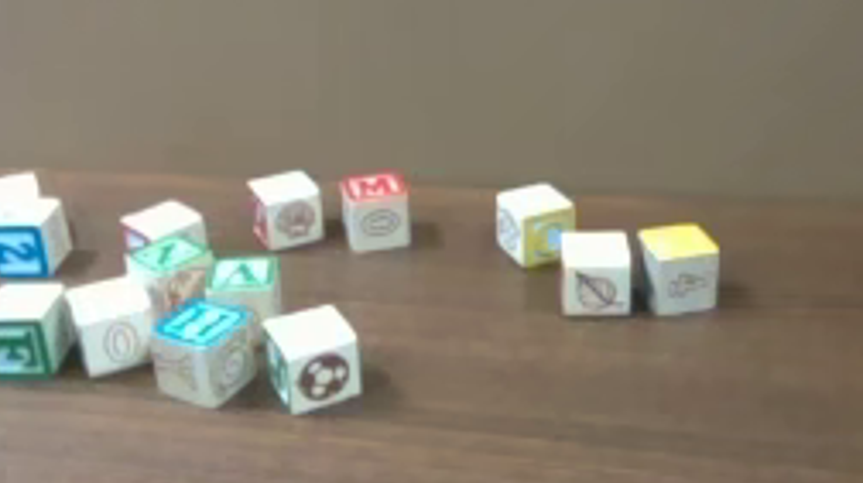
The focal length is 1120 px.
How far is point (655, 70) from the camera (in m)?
0.61
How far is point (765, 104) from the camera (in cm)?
60.6
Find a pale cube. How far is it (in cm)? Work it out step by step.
Position in the image: (107, 306)
Edge pixels: (103, 281), (124, 367)
Span in the image = √((124 - 103)² + (367 - 281)²) = 89 px
True span ≈ 3.8 cm
Distance from the camera = focal length × true span / span in the image = 1120 × 3.8 / 89 = 47.8 cm
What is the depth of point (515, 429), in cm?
43.5
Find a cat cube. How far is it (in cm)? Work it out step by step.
Position in the image: (207, 333)
Edge pixels: (152, 354), (255, 354)
Span in the image = 255 - 152 = 103 px
True span ≈ 4.1 cm
Distance from the camera = focal length × true span / span in the image = 1120 × 4.1 / 103 = 44.6 cm
